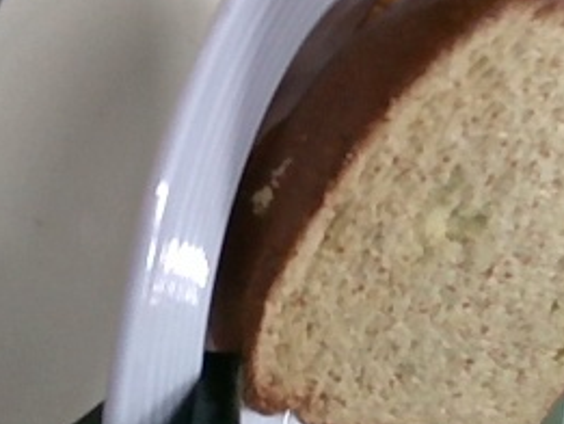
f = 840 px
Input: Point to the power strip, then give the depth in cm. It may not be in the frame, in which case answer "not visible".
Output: not visible
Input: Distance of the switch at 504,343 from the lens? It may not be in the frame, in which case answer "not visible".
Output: not visible
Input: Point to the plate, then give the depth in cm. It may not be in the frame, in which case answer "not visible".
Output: 210,174, 13.4 cm
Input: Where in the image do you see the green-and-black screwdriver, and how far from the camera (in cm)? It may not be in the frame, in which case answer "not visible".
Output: not visible
